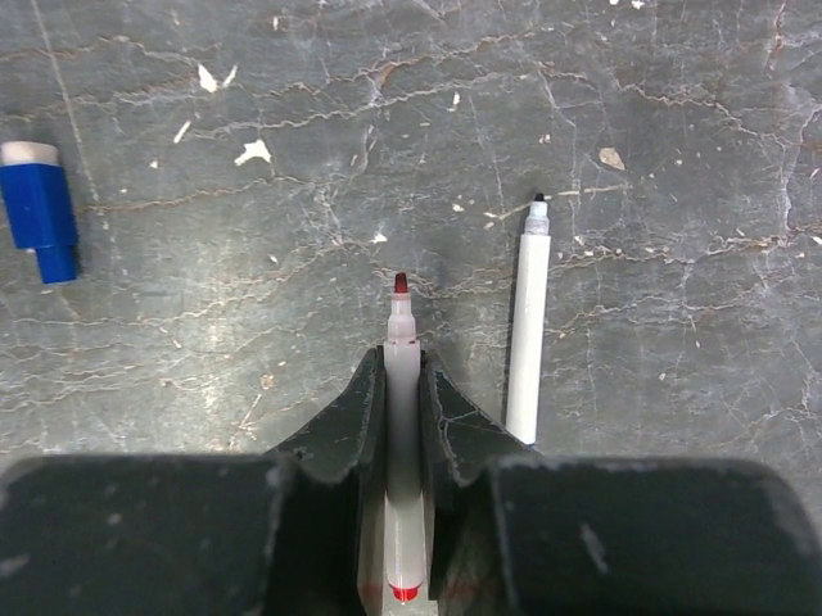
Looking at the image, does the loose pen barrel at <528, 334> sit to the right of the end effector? Yes.
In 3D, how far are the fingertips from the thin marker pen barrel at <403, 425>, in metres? 0.029 metres.
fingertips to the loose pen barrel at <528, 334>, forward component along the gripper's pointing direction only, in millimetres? 12 millimetres.
